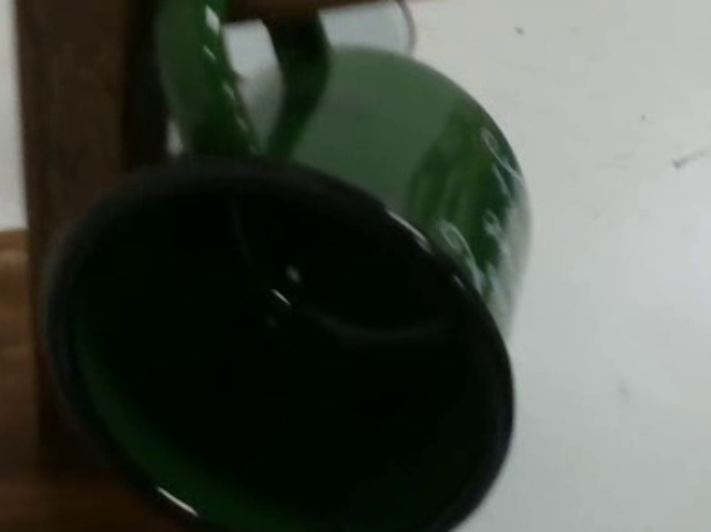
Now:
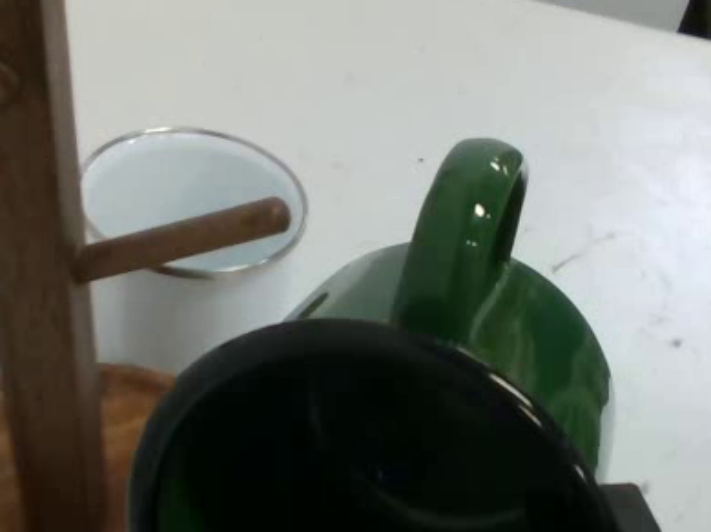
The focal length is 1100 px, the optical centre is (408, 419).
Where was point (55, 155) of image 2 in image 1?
out of view
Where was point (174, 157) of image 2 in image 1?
out of view
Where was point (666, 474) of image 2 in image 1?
out of view
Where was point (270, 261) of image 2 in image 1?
hidden
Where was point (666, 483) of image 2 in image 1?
out of view
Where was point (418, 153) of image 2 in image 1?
[514, 28]
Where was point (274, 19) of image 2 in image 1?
out of view
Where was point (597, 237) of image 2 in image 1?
out of view
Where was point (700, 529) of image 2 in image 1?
out of view
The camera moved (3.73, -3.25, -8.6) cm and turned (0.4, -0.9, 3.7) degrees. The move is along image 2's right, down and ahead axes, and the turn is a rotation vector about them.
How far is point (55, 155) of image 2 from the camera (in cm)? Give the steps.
Same point in image 1: out of view, so can't triangulate
Estimated depth ≈ 26.3 cm
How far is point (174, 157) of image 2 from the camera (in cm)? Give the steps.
Same point in image 1: out of view, so can't triangulate
Estimated depth ≈ 43.0 cm
